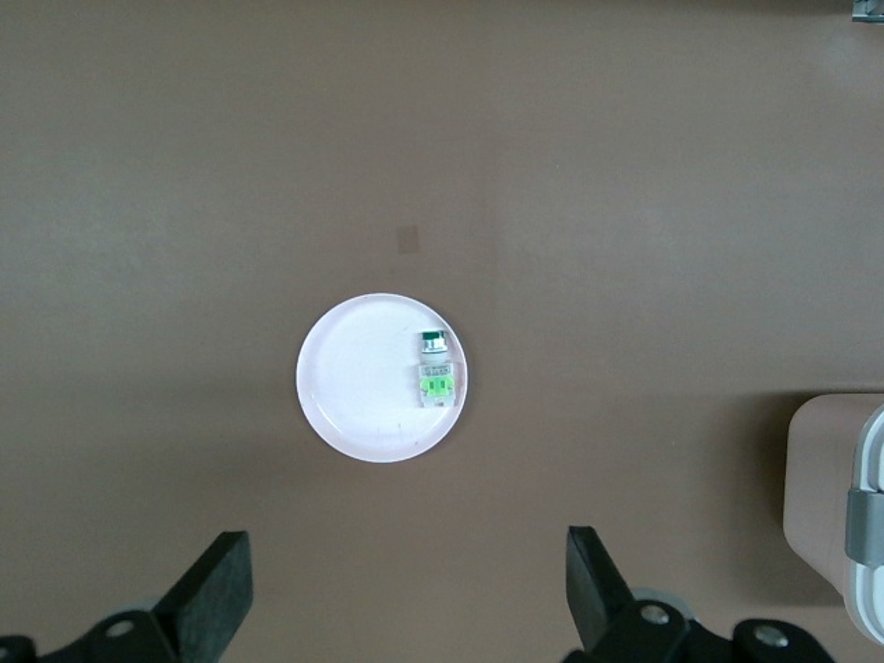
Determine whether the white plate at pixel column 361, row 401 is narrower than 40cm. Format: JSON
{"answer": true}
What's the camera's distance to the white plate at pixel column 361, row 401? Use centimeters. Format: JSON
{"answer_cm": 59}
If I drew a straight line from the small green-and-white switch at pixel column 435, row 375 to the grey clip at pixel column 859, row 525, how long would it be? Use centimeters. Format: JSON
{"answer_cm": 41}
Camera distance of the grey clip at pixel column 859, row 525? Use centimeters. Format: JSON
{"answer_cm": 47}
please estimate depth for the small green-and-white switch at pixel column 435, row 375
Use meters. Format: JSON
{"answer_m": 0.57}
